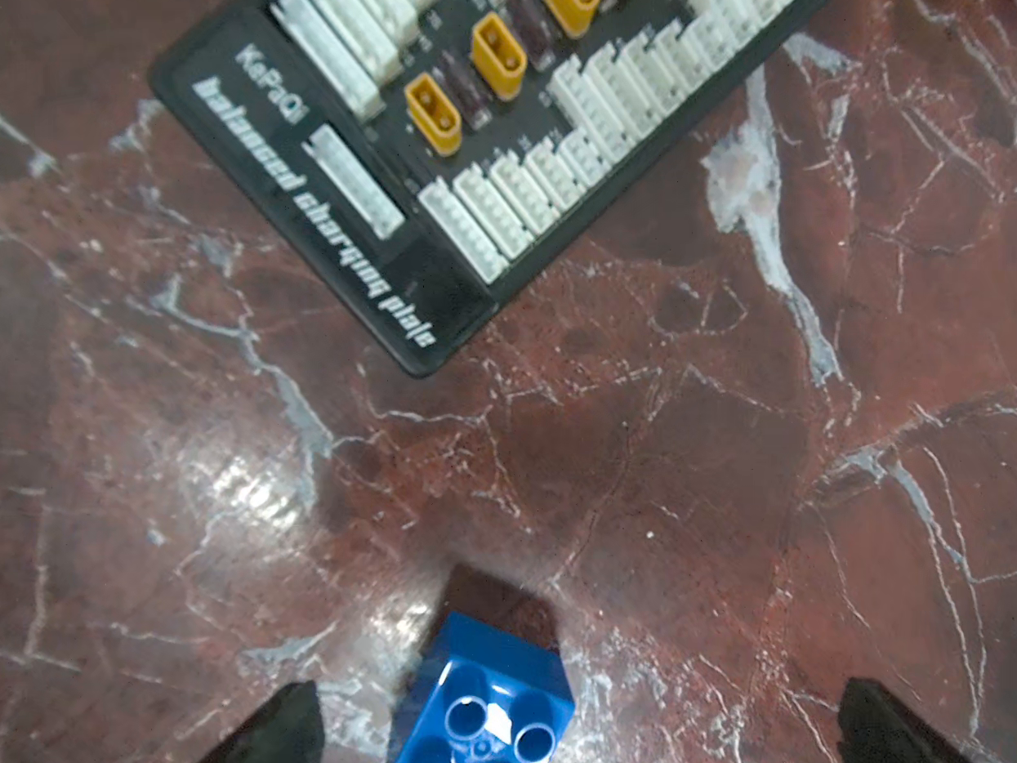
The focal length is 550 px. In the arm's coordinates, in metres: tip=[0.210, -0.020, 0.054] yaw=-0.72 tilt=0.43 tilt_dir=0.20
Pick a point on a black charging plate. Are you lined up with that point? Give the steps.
Black charging plate: pixel (430, 291)
Spot straight below the gripper: (530, 586)
Error right in the picture ≈ -0.022 m
Error up in the picture ≈ 0.067 m
Picture right, in the arm's axes = (cos(yaw), sin(yaw)) = (cos(-0.72), sin(-0.72)) = (0.752, -0.659)
Picture up, in the arm's axes = (-sin(yaw), cos(yaw)) = (0.659, 0.752)
Move = error right × picture right + error up × picture up = -0.022 × (0.752, -0.659) + 0.067 × (0.659, 0.752) = (0.028, 0.065) m
Target = tip + move = (0.210, -0.020) + (0.028, 0.065) = (0.238, 0.045) m
Distance to move = √(0.028² + 0.065²) = 0.071 m
Lined up (within 0.02 m)? 0.071 ≥ 0.02, so no
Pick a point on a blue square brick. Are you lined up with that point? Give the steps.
Blue square brick: pixel (484, 713)
Spot straight below the gripper: (530, 586)
Error right in the picture ≈ -0.014 m
Error up in the picture ≈ -0.013 m
Picture right, in the arm's axes = (cos(yaw), sin(yaw)) = (cos(-0.72), sin(-0.72)) = (0.752, -0.659)
Picture up, in the arm's axes = (-sin(yaw), cos(yaw)) = (0.659, 0.752)
Move = error right × picture right + error up × picture up = -0.014 × (0.752, -0.659) + (-0.013) × (0.659, 0.752) = (-0.019, -0.001) m
Target = tip + move = (0.210, -0.020) + (-0.019, -0.001) = (0.191, -0.021) m
Distance to move = √((-0.019)² + (-0.001)²) = 0.019 m
Lined up (within 0.02 m)? 0.019 < 0.02, so yes
